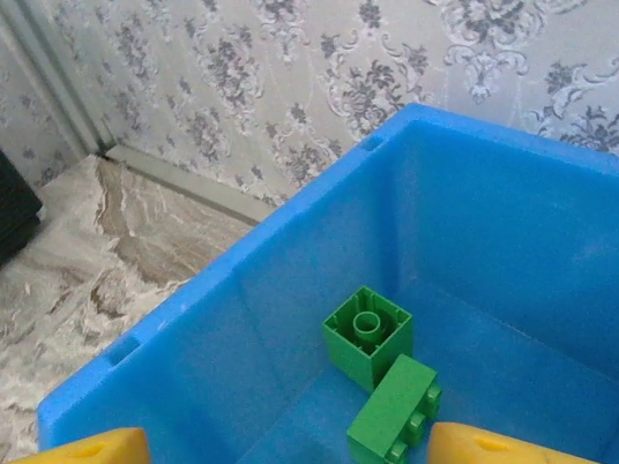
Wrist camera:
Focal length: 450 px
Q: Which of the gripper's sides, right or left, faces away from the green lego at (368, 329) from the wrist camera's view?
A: left
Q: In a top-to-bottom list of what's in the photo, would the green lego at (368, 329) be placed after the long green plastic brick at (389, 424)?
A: no
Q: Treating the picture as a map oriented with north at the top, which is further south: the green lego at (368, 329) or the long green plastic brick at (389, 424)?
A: the long green plastic brick
